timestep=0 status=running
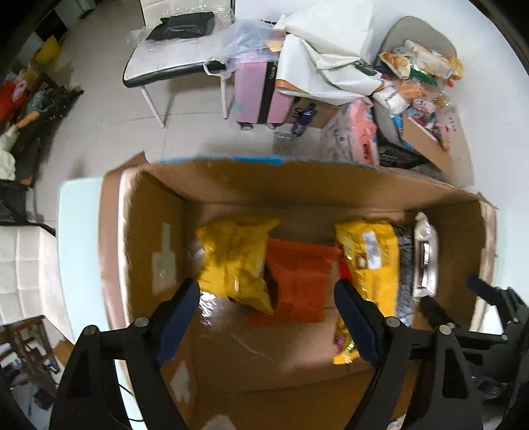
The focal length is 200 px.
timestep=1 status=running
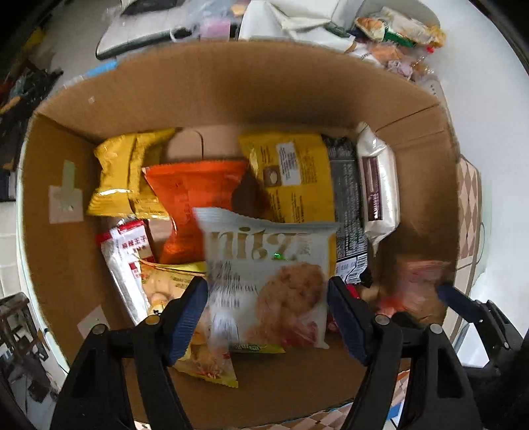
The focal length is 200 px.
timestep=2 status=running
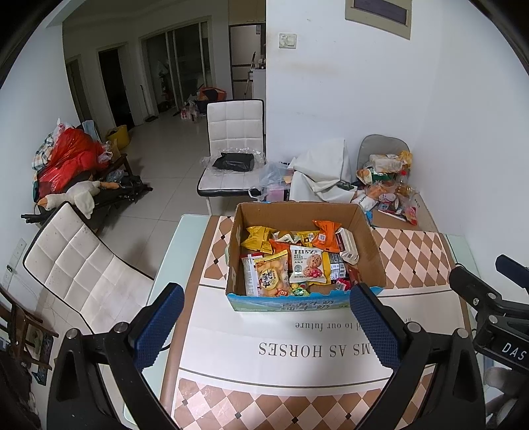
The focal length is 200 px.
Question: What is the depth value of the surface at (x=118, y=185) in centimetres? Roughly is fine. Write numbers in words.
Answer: One hundred forty-five centimetres

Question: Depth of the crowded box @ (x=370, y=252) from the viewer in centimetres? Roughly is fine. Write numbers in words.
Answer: Forty-five centimetres

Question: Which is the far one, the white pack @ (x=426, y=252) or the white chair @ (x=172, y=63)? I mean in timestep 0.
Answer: The white chair

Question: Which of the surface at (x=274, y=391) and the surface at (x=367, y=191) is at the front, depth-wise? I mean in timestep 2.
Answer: The surface at (x=274, y=391)

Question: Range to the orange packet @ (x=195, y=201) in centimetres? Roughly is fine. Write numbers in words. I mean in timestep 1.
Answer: Fourteen centimetres

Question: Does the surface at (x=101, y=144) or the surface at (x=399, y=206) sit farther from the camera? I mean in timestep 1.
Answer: The surface at (x=399, y=206)

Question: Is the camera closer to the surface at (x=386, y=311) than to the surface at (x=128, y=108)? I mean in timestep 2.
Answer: Yes

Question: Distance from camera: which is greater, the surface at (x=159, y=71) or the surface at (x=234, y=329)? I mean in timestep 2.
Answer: The surface at (x=159, y=71)

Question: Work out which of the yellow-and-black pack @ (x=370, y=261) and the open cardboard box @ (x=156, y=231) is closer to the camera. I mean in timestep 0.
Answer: The open cardboard box

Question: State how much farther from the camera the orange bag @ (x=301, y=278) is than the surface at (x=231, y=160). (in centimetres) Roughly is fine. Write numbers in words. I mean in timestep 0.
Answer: Seven centimetres

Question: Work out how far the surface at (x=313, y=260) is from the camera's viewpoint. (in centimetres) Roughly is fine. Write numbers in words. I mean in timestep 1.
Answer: Thirteen centimetres

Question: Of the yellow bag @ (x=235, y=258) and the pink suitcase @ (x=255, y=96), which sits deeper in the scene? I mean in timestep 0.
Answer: The pink suitcase

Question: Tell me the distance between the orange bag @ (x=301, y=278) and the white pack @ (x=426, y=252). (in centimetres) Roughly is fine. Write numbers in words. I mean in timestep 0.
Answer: Sixteen centimetres

